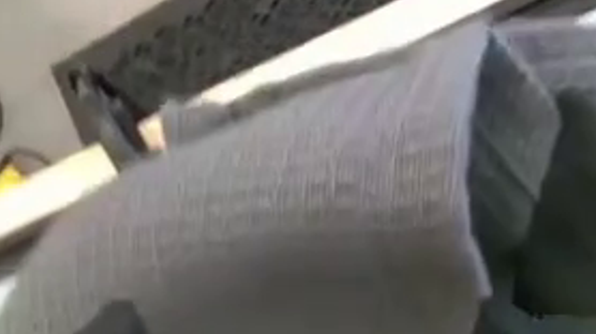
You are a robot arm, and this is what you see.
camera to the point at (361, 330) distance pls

12.4 cm or so.

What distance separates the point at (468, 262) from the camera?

About 11.4 cm.

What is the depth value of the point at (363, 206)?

Looks like 11.4 cm.

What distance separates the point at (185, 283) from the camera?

About 12.0 cm from the camera.

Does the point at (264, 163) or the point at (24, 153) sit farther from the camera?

The point at (24, 153) lies farther out.

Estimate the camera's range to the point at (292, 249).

It's about 11.8 cm away.

